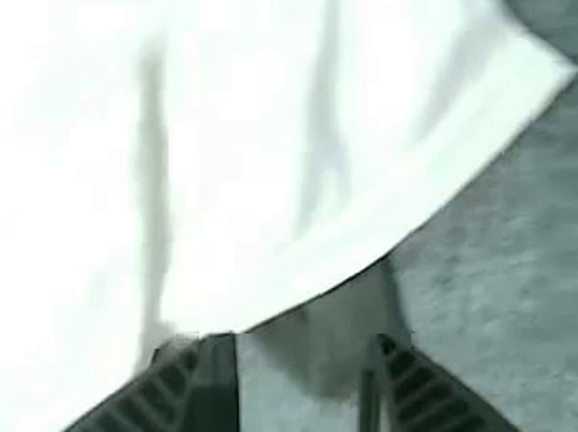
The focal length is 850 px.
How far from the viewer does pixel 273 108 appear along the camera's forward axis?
0.232 metres

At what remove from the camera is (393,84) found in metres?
0.235

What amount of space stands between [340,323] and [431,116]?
6.8 cm

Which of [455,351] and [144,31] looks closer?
[144,31]

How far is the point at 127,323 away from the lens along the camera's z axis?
0.253 metres

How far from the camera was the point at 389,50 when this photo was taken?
232 millimetres

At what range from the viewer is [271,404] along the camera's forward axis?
27.5cm

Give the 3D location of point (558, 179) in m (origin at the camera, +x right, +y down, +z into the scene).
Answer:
(0.079, -0.011, 0.252)

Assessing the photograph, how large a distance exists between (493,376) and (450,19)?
0.107 m

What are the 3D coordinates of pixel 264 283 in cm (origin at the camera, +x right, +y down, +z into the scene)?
(-0.7, 2.0, 25.6)

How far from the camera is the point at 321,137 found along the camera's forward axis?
23.8 cm

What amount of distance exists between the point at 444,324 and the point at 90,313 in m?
0.107

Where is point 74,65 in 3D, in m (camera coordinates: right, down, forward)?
(-0.056, -0.039, 0.224)

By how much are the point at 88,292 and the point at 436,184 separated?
0.349 feet

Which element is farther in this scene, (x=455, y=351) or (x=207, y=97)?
(x=455, y=351)

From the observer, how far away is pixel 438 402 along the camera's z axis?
11.2 centimetres

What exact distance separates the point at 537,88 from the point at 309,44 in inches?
2.70

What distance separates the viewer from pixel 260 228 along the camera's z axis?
0.808 ft

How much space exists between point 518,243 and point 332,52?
0.081m

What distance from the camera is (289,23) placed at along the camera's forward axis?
0.228m
